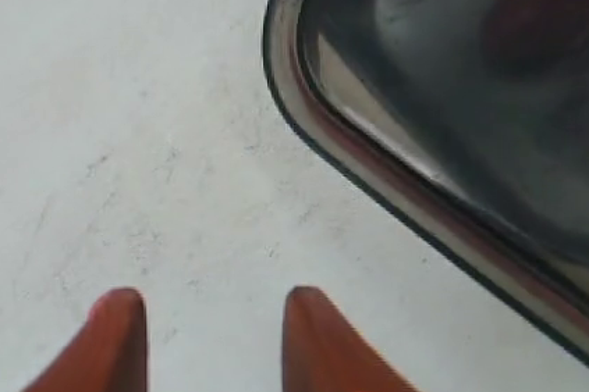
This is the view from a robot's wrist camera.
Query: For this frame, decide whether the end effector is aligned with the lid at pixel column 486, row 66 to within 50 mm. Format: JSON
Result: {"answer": false}
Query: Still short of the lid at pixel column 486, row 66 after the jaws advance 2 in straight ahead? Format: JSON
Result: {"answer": true}
